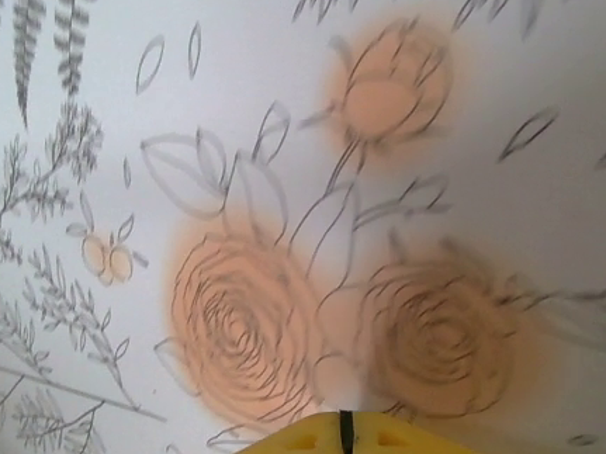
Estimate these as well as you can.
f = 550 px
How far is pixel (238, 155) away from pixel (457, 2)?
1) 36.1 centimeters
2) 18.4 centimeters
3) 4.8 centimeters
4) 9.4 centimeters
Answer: 3) 4.8 centimeters
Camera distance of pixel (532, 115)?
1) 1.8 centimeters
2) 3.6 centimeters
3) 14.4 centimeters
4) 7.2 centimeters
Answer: 4) 7.2 centimeters
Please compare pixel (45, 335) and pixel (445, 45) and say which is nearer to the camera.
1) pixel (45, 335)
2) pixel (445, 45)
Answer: 2) pixel (445, 45)
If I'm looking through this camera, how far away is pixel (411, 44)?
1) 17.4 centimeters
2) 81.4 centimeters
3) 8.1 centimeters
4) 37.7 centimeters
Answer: 3) 8.1 centimeters
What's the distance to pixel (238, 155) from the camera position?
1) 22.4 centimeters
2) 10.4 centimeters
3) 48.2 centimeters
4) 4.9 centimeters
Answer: 2) 10.4 centimeters
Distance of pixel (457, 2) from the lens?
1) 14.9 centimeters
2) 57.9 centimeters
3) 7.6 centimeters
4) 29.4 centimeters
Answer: 3) 7.6 centimeters
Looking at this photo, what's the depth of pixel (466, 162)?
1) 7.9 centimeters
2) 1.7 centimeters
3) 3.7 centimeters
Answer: 1) 7.9 centimeters
